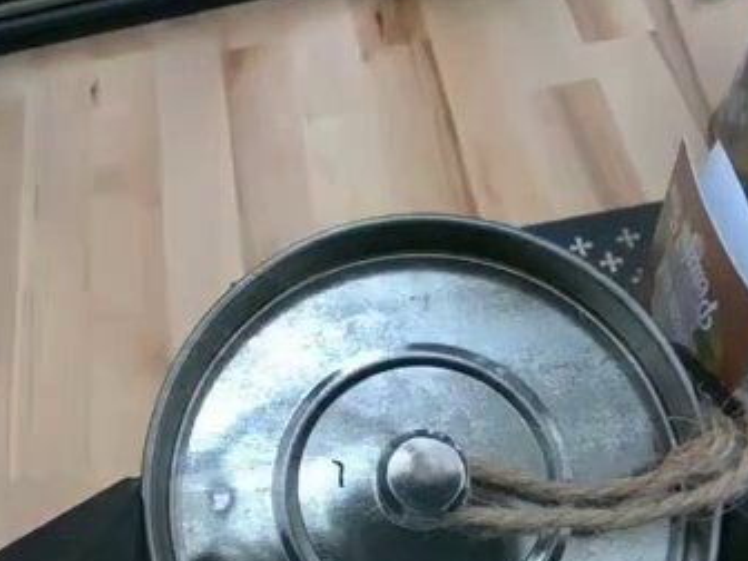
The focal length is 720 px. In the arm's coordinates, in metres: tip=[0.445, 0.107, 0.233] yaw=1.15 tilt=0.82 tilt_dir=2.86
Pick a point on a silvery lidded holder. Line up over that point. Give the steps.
Silvery lidded holder: at (432, 484)
Spot straight below the gripper: (407, 498)
Offset right in the image: about 0.005 m
Offset up in the image: about -0.003 m
Image right, in the arm's axes = (cos(yaw), sin(yaw)) = (cos(1.15), sin(1.15)) = (0.408, 0.913)
Image up, in the arm's axes = (-sin(yaw), cos(yaw)) = (-0.913, 0.408)
Move = offset right * image right + offset up * image up = 0.005 * (0.408, 0.913) + (-0.003) * (-0.913, 0.408) = (0.005, 0.003) m
Goal = tip + move = (0.445, 0.107) + (0.005, 0.003) = (0.450, 0.110) m
Length of the move = sqrt(0.005^2 + 0.003^2) = 0.006 m
Lined up before moving (within 0.02 m)? 0.006 < 0.02, so yes
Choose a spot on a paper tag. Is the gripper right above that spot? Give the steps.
Paper tag: at (711, 272)
Spot straight below the gripper: (407, 498)
Offset right in the image: about 0.043 m
Offset up in the image: about 0.024 m
Image right, in the arm's axes = (cos(yaw), sin(yaw)) = (cos(1.15), sin(1.15)) = (0.408, 0.913)
Image up, in the arm's axes = (-sin(yaw), cos(yaw)) = (-0.913, 0.408)
Move = offset right * image right + offset up * image up = 0.043 * (0.408, 0.913) + 0.024 * (-0.913, 0.408) = (-0.004, 0.049) m
Goal = tip + move = (0.445, 0.107) + (-0.004, 0.049) = (0.441, 0.156) m
Length of the move = sqrt((-0.004)^2 + 0.049^2) = 0.049 m
Lined up (within 0.02 m)? 0.049 >= 0.02, so no
